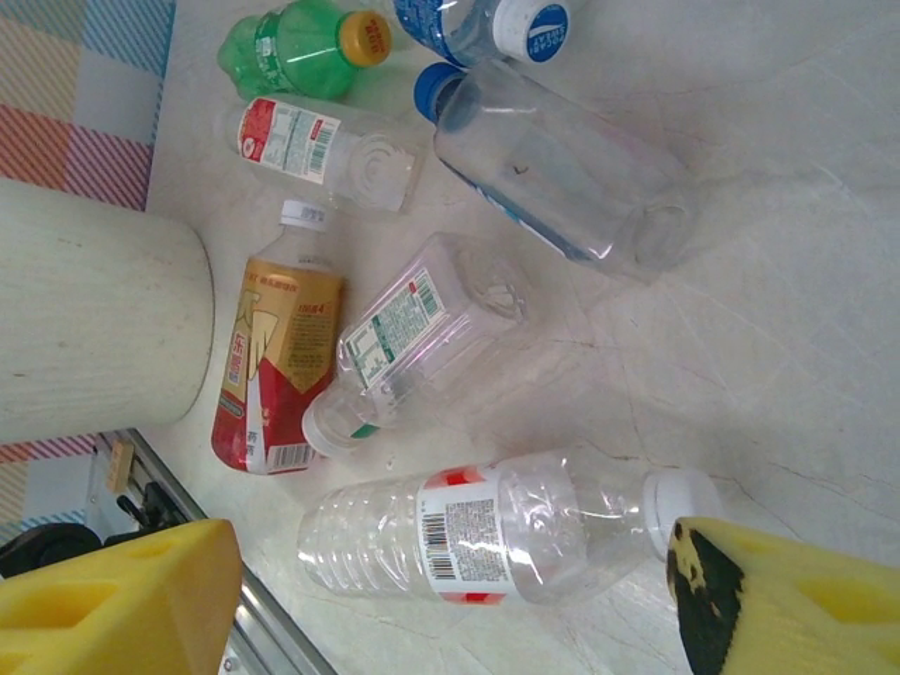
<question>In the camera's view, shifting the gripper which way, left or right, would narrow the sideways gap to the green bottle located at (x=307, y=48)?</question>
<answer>left</answer>
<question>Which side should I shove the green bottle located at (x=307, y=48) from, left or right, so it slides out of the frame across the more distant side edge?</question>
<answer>left</answer>
